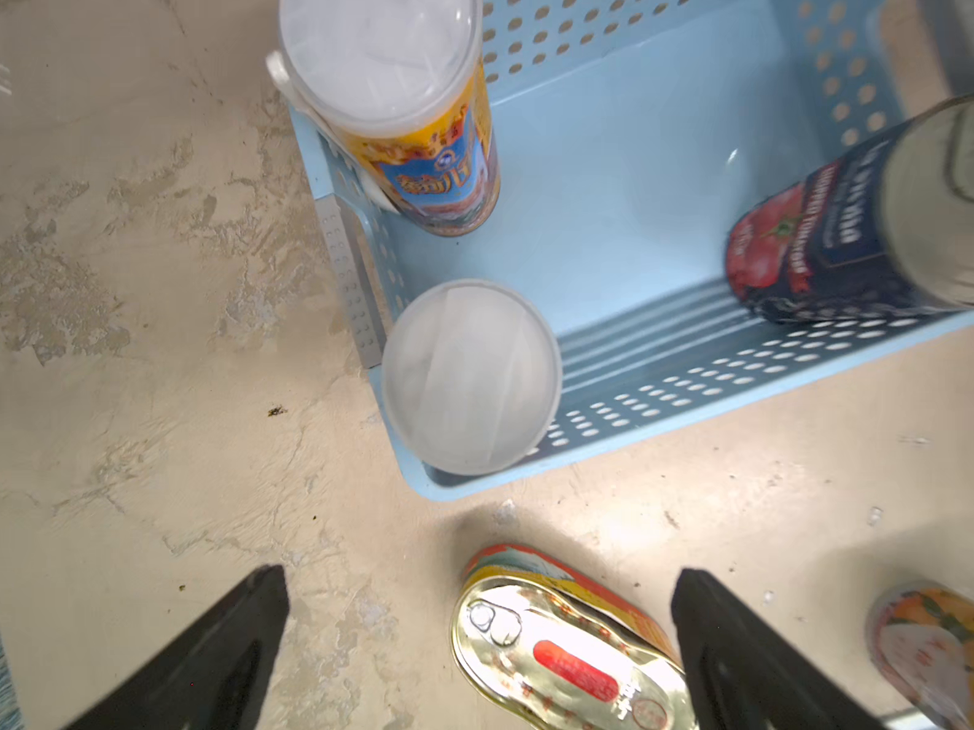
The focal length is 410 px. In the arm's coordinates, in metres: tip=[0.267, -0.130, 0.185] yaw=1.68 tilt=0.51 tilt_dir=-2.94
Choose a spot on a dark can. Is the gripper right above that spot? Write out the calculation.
Dark can: at (942, 219)
Spot straight below the gripper: (500, 451)
Gap right in the image ≈ 0.155 m
Gap up in the image ≈ 0.095 m
Image right, in the arm's axes = (cos(yaw), sin(yaw)) = (cos(1.68), sin(1.68)) = (-0.109, 0.994)
Image up, in the arm's axes = (-sin(yaw), cos(yaw)) = (-0.994, -0.109)
Move = gap right · image right + gap up · image up = 0.155 · (-0.109, 0.994) + 0.095 · (-0.994, -0.109) = (-0.111, 0.144) m
Target = tip + move = (0.267, -0.130) + (-0.111, 0.144) = (0.156, 0.014) m
Length of the move = √((-0.111)² + 0.144²) = 0.182 m
Lined up (within 0.02 m)? 0.182 ≥ 0.02, so no
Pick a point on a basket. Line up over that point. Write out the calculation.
Basket: at (664, 109)
Spot straight below the gripper: (500, 451)
Gap right in the image ≈ 0.103 m
Gap up in the image ≈ 0.197 m
Image right, in the arm's axes = (cos(yaw), sin(yaw)) = (cos(1.68), sin(1.68)) = (-0.109, 0.994)
Image up, in the arm's axes = (-sin(yaw), cos(yaw)) = (-0.994, -0.109)
Move = gap right · image right + gap up · image up = 0.103 · (-0.109, 0.994) + 0.197 · (-0.994, -0.109) = (-0.207, 0.081) m
Target = tip + move = (0.267, -0.130) + (-0.207, 0.081) = (0.060, -0.049) m
Length of the move = √((-0.207)² + 0.081²) = 0.222 m
Already lined up (within 0.02 m)? 0.222 ≥ 0.02, so no
